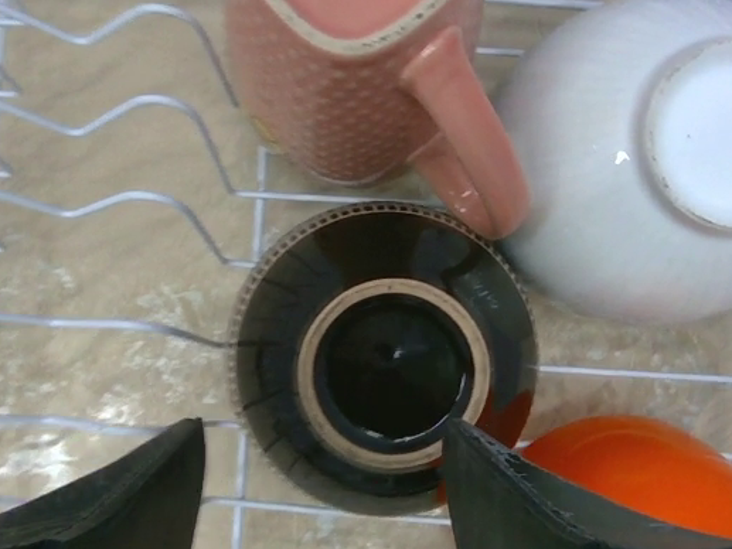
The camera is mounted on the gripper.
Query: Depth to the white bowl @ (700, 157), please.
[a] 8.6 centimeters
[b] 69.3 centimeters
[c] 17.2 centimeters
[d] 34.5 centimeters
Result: c
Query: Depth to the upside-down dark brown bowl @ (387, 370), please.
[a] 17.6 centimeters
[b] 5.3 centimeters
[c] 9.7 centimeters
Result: a
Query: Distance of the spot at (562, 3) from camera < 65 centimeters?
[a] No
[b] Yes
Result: b
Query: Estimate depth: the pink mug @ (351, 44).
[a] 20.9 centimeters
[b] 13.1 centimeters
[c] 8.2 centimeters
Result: b
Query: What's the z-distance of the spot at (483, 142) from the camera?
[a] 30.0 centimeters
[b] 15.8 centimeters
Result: b
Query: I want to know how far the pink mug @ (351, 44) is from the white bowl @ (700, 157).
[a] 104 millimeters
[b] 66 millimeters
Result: a
